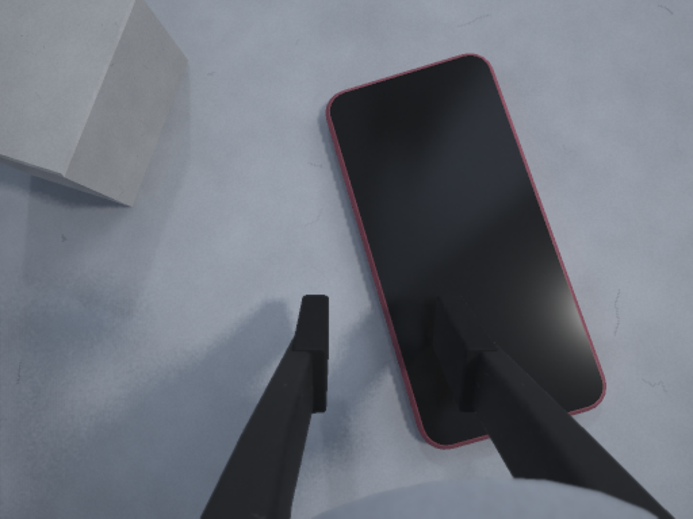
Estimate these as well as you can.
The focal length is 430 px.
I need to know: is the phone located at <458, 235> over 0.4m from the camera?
No.

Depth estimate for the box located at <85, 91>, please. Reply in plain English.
About 0.144m from the camera.

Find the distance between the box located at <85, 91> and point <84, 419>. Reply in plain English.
It comes to 0.125m.

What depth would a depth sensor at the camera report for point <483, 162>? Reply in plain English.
Somewhere near 0.166m.

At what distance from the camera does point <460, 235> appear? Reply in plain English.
Its depth is about 0.163m.

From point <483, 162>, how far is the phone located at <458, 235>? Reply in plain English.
It comes to 0.030m.

